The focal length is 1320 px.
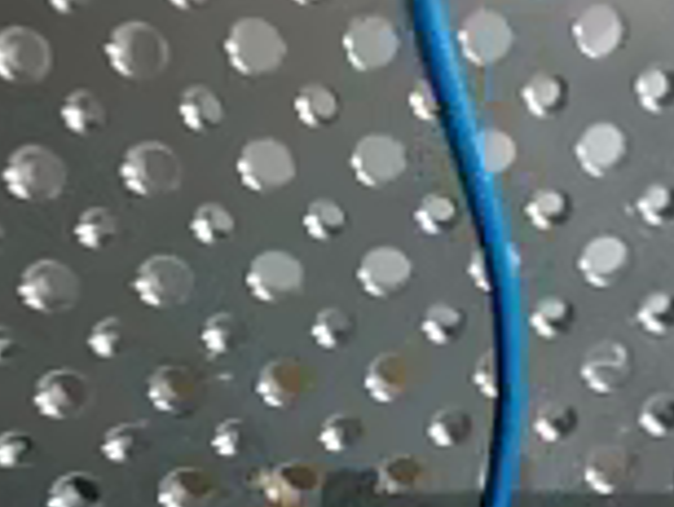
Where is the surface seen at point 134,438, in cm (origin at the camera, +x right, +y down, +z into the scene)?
(-3.8, 3.5, 25.3)

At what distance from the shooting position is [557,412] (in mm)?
248

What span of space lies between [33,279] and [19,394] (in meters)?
0.021

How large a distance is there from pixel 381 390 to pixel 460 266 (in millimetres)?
28

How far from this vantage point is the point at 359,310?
0.243 metres

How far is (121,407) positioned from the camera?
0.250 meters

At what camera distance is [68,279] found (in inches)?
9.73

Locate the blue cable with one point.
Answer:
(482, 196)

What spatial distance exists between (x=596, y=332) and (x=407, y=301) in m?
0.035

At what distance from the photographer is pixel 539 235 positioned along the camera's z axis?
23.8 cm

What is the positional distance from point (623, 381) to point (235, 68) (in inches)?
3.52

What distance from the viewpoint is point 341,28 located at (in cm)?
23.6

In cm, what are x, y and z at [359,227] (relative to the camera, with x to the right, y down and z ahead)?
(0.4, -0.5, 24.1)

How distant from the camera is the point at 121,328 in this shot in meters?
0.249

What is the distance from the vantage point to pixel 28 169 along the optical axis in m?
0.244
